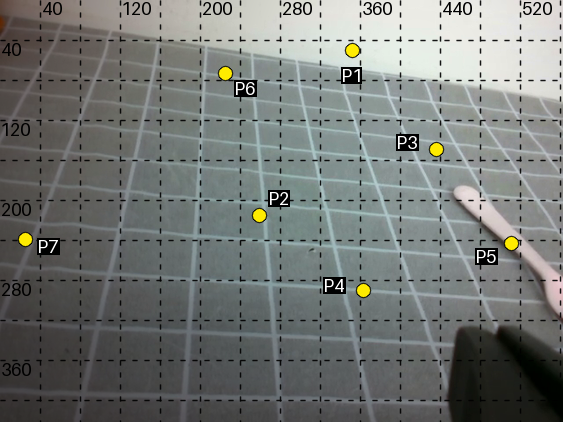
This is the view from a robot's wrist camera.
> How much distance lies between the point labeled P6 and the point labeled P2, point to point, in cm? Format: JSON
{"estimate_cm": 19.7}
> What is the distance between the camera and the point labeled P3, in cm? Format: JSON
{"estimate_cm": 49.3}
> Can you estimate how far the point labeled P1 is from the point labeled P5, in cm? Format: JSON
{"estimate_cm": 27.1}
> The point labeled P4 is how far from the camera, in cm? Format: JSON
{"estimate_cm": 34.8}
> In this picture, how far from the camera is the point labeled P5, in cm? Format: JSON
{"estimate_cm": 40.5}
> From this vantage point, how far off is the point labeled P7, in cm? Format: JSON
{"estimate_cm": 32.4}
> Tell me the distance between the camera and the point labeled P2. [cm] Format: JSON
{"estimate_cm": 38.0}
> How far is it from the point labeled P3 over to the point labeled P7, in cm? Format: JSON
{"estimate_cm": 35.1}
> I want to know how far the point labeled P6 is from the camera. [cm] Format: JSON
{"estimate_cm": 51.5}
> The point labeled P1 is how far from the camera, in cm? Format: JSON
{"estimate_cm": 56.5}
